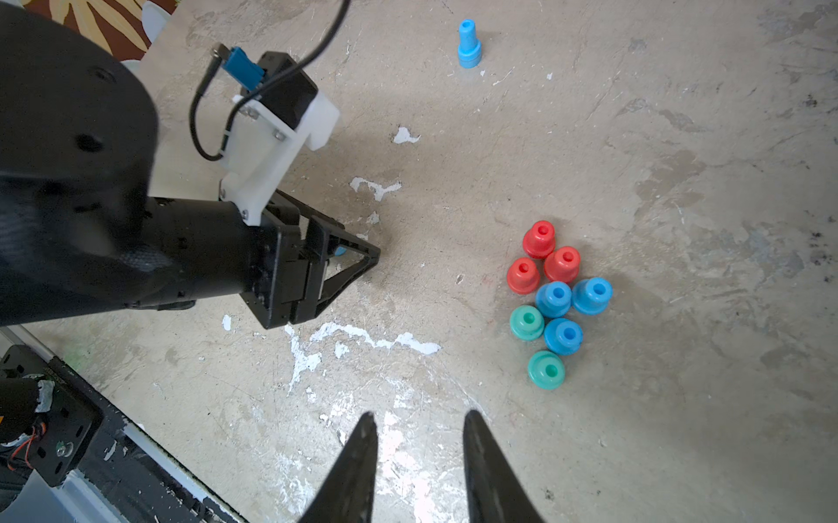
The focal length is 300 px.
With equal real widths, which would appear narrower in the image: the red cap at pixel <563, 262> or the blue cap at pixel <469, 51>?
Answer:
the blue cap
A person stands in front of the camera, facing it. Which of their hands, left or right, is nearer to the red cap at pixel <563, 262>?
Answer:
left
